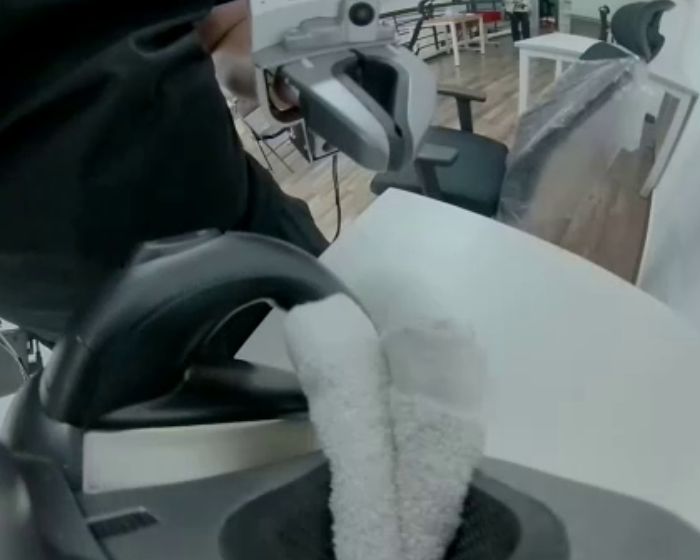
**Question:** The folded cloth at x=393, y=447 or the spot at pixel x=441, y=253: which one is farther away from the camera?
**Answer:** The spot at pixel x=441, y=253

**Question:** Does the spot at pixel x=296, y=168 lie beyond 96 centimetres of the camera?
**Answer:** Yep

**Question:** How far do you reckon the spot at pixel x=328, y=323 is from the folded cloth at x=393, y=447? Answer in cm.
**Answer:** Approximately 4.8 centimetres

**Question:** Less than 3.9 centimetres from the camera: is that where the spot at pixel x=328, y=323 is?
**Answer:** Nope

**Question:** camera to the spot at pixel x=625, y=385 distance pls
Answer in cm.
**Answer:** Approximately 12.7 centimetres

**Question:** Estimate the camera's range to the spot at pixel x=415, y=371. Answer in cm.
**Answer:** Approximately 7.7 centimetres

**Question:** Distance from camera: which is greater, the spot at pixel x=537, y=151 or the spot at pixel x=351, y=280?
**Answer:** The spot at pixel x=537, y=151

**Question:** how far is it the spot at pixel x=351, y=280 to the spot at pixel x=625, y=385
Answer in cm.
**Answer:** Approximately 30.5 centimetres

